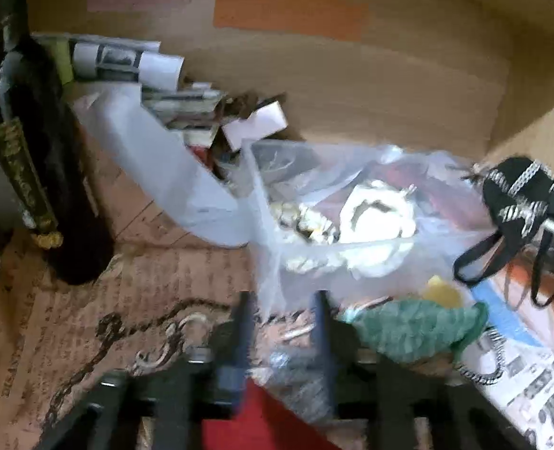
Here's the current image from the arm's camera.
I need to know which of pixel (x=128, y=230) and pixel (x=65, y=180) is farther from the camera.
Pixel (x=128, y=230)
I need to know which of pixel (x=133, y=100) and pixel (x=265, y=40) is farther from the camera.
Pixel (x=265, y=40)
I need to know which of pixel (x=225, y=206) and pixel (x=226, y=272) is farther from the camera.
Pixel (x=225, y=206)
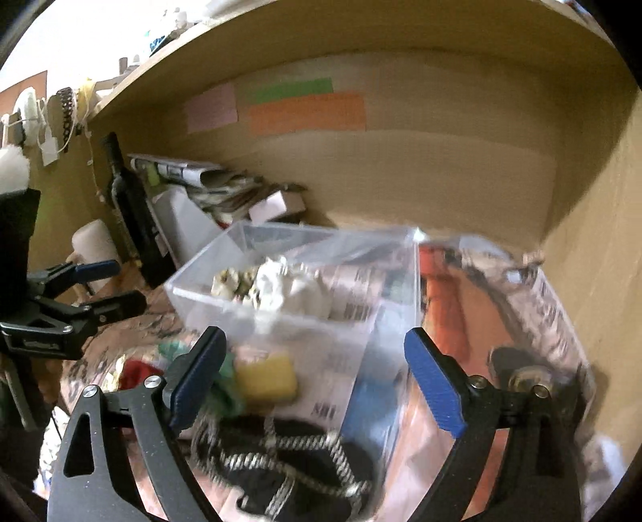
I need to know which of pixel (x=225, y=289) and pixel (x=363, y=216) is farther from the camera.
Pixel (x=363, y=216)
I need to know which of pixel (x=351, y=359) and pixel (x=132, y=254) is farther from the camera.
Pixel (x=132, y=254)
I need to know which of pixel (x=301, y=153) and pixel (x=458, y=169) is farther from the camera.
Pixel (x=301, y=153)
